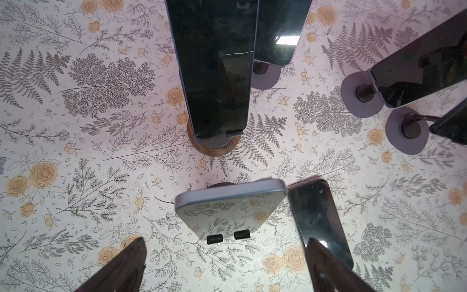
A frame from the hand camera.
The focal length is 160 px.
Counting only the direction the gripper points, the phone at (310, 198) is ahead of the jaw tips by 15 cm.
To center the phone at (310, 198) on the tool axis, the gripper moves 14 cm right and 10 cm down.
